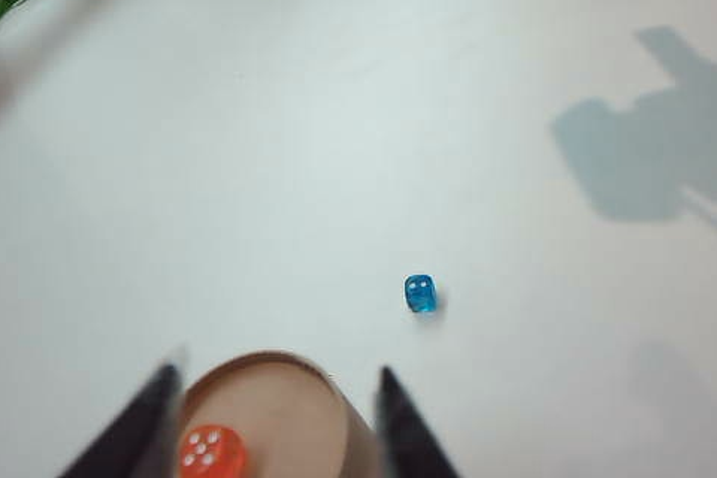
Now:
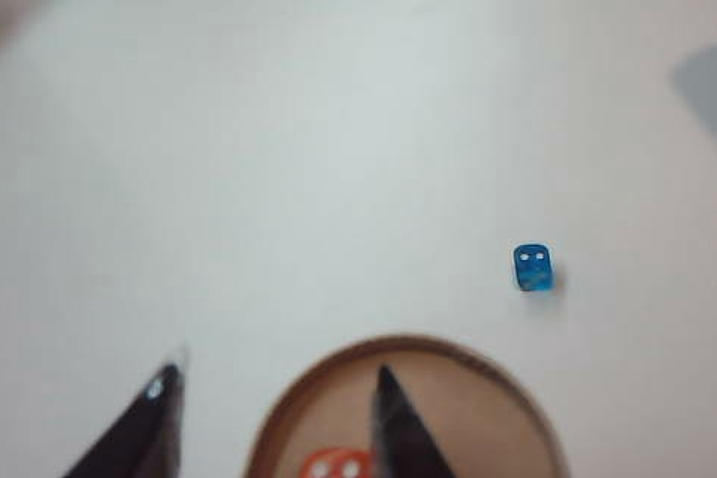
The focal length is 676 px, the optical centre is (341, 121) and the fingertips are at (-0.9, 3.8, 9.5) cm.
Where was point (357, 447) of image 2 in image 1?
[236, 438]
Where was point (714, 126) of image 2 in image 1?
[579, 170]
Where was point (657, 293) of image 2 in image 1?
[515, 311]
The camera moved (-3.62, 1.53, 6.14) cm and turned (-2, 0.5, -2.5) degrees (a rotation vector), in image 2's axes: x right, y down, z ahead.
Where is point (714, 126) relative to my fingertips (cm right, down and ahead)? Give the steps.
Same point in image 1: (579, 170)
Lens distortion: small
With the camera's turn undone = (579, 170) rotated by (2, -0.5, 2.5) degrees = (570, 156)
Disparity in x = 570 − 714 = -144 px
Pixels from centre = 570 − 341 = 229 px
Depth = (focal length × move right − pixels from centre × move ahead) / disparity = (676 × (-3.62) − 229 × 6.14) / (-144) = (-2447.12 − 1406.06) / (-144) = -3853.18 / (-144) = 26.8 cm
Right of the camera = (x − centre x) × depth / focal length = (714 − 341) × 26.8 / 676 = 14.8 cm
Down from the camera = (y − centre y) × depth / focal length = (126 − 121) × 26.8 / 676 = 0.2 cm
From the fingertips = (right, down, depth) − fingertips = (14.8, 0.2, 26.8) − (-0.9, 3.8, 9.5) = (15.7, -3.6, 17.3) cm
Would the fingertips close on that exact spot? no
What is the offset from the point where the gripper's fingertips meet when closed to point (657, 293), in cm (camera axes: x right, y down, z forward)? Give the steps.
Same point in image 1: (515, 311)
Lens distortion: small
With the camera's turn undone = (515, 311) rotated by (2, -0.5, 2.5) degrees = (499, 293)
Disparity in x = 499 − 657 = -158 px
Pixels from centre = 499 − 341 = 158 px
Depth = (focal length × move right − pixels from centre × move ahead) / disparity = (676 × (-3.62) − 158 × 6.14) / (-158) = (-2447.12 − 970.12) / (-158) = -3417.24 / (-158) = 21.6 cm
Right of the camera = (x − centre x) × depth / focal length = (657 − 341) × 21.6 / 676 = 10.1 cm
Down from the camera = (y − centre y) × depth / focal length = (293 − 121) × 21.6 / 676 = 5.5 cm
From the fingertips = (right, down, depth) − fingertips = (10.1, 5.5, 21.6) − (-0.9, 3.8, 9.5) = (11.0, 1.7, 12.1) cm
Would the fingertips close on that exact spot? no
